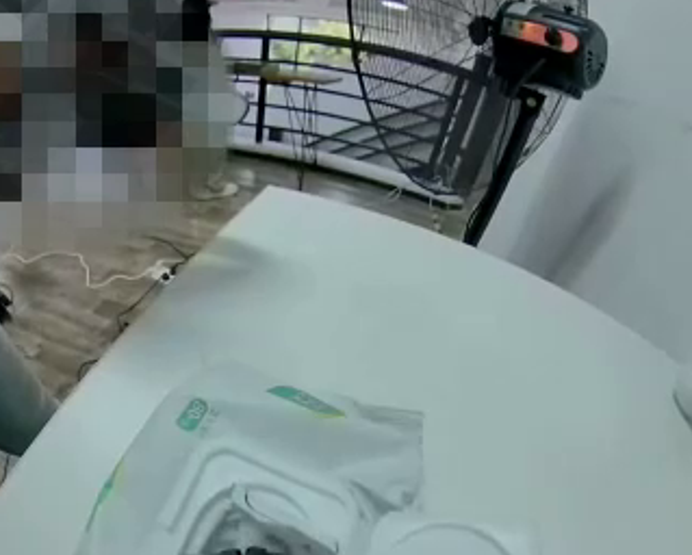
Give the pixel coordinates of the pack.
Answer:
(204,445)

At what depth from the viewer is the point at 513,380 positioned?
0.748 feet

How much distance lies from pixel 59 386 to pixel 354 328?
3.691 feet

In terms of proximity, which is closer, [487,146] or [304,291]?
[304,291]

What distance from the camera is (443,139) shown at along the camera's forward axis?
2.646m

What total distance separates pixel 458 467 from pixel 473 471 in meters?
0.010

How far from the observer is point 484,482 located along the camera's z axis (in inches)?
6.17

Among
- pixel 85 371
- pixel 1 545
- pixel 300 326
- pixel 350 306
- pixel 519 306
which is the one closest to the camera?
pixel 1 545

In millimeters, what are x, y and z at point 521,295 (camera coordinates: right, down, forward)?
(171, 10, 327)

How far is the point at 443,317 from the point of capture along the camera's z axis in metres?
0.261

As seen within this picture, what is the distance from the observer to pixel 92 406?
0.127 meters

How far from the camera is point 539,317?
1.006 ft

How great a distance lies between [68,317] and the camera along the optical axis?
1.018m

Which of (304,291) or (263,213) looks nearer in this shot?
(304,291)

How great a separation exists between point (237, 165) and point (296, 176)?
460 mm

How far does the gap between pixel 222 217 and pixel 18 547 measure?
1.913 metres

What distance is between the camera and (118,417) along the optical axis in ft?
0.417

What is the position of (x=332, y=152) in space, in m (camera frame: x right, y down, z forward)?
(-0.078, -1.012, 2.800)
